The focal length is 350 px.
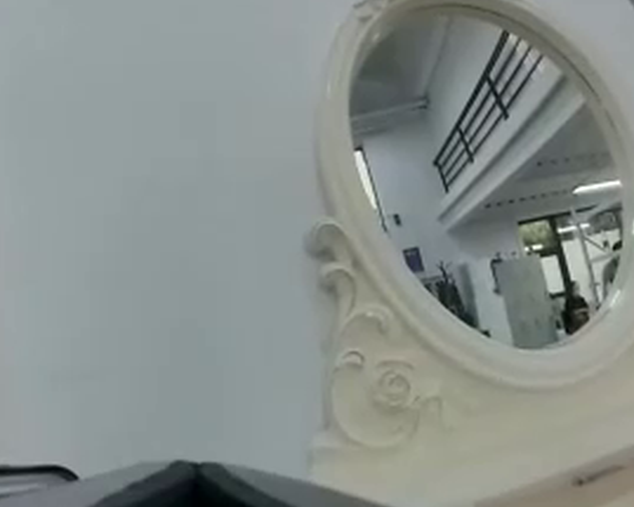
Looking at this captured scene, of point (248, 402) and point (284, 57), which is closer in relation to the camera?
point (248, 402)

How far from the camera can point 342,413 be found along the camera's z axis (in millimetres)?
454

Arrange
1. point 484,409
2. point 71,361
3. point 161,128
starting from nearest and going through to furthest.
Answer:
1. point 484,409
2. point 71,361
3. point 161,128

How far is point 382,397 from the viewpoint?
44.3 cm

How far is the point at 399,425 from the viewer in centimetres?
45.1

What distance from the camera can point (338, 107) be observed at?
0.536 metres

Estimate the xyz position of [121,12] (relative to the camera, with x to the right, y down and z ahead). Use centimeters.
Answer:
(-41.1, -58.5, 67.1)

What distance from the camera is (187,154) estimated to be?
0.582 metres

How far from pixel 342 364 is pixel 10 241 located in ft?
2.303

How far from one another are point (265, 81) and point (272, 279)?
1.153 ft

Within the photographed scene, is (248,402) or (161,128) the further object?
(161,128)

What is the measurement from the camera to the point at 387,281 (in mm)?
477

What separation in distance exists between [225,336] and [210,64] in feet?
1.643

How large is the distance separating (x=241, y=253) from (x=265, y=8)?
497mm

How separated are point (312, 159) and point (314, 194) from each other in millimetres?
59

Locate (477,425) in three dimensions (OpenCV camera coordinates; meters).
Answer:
(0.224, 0.218, 0.451)

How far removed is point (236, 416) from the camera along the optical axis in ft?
1.613

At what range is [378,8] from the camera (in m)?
0.567

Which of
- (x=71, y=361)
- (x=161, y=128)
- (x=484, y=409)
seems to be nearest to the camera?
(x=484, y=409)

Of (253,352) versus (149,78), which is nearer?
(253,352)

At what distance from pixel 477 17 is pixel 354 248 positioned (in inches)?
20.38

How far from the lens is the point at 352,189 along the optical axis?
19.88 inches

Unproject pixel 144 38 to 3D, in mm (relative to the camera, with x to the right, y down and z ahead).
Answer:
(-334, -474, 646)
